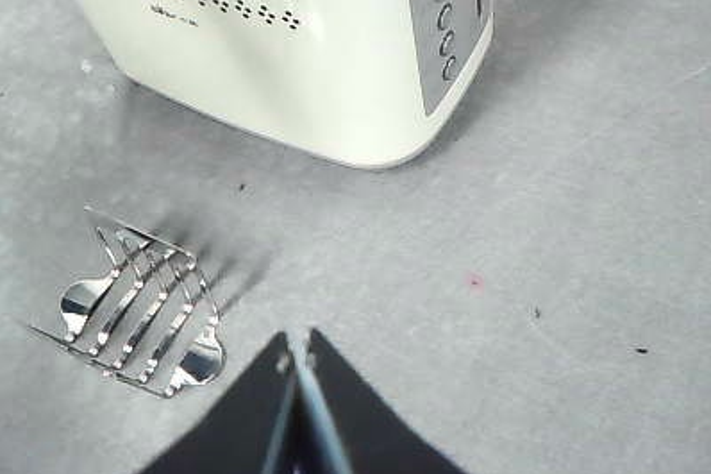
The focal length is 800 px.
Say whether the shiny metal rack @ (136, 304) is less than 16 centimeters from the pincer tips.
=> no
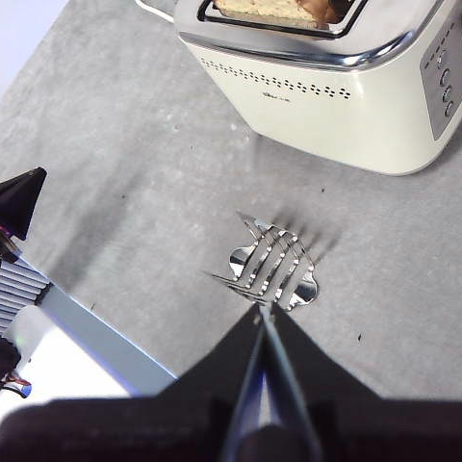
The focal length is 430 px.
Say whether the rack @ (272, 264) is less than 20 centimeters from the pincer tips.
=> no
